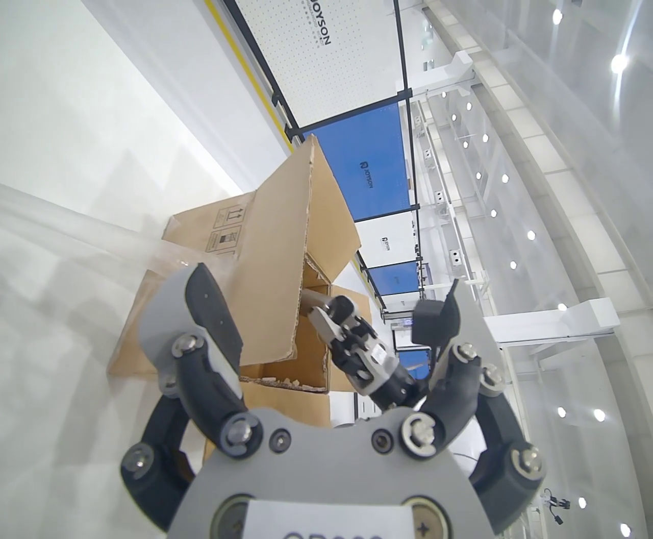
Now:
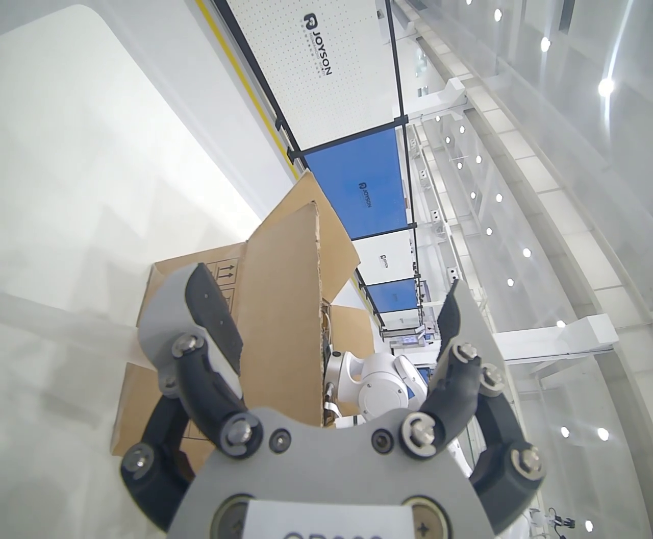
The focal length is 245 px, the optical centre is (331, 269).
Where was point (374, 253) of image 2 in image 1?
[375, 236]
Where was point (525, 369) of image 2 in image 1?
[524, 351]
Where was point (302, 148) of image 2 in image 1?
[300, 125]
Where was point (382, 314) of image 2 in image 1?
[384, 297]
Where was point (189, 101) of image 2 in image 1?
[178, 75]
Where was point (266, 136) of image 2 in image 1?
[262, 113]
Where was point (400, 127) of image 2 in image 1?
[403, 103]
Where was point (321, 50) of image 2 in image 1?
[319, 17]
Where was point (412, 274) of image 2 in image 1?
[414, 257]
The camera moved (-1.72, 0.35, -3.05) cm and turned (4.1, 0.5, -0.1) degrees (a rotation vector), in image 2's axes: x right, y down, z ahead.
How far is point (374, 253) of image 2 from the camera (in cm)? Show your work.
In image 1: (375, 236)
Lens distortion: small
With the camera's turn undone = (375, 236) rotated by (-4.1, -0.5, 0.1) degrees = (373, 254)
Shift in x = 373 - 374 = -1 px, too small to triangulate
Depth ≈ 357.6 cm
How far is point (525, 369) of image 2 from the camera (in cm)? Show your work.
In image 1: (524, 351)
Lens distortion: too large to triangulate
Depth ≈ 568.0 cm
